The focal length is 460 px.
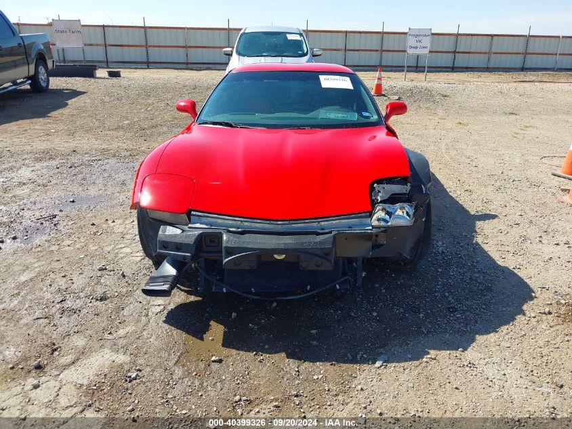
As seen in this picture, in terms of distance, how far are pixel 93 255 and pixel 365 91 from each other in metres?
2.92

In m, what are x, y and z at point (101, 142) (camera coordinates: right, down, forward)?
(-3.16, -1.23, 7.96)

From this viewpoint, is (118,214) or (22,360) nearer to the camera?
(22,360)

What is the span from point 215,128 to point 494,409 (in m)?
2.85

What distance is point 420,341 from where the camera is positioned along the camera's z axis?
293 centimetres

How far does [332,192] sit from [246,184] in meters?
0.57

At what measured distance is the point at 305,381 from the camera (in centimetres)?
261

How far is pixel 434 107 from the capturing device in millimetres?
12192

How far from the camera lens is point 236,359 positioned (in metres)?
2.77

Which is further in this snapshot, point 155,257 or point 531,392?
point 155,257

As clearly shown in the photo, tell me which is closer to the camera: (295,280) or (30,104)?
(295,280)

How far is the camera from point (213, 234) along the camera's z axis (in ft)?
9.28

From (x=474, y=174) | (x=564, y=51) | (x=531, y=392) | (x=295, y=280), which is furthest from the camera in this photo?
(x=564, y=51)

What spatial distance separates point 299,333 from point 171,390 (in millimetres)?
881

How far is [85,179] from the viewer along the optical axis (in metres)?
5.99

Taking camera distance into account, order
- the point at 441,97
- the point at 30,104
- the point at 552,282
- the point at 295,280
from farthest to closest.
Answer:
the point at 441,97 → the point at 30,104 → the point at 552,282 → the point at 295,280

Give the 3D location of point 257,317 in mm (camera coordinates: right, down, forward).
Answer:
(-196, 701, 3158)

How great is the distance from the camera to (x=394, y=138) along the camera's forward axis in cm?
374

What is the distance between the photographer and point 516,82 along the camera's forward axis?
19212mm

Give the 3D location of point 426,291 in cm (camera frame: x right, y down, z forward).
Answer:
(106, 58, 349)

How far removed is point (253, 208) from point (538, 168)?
18.5 ft

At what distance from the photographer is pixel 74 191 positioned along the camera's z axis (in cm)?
556

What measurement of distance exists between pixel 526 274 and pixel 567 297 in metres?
0.40
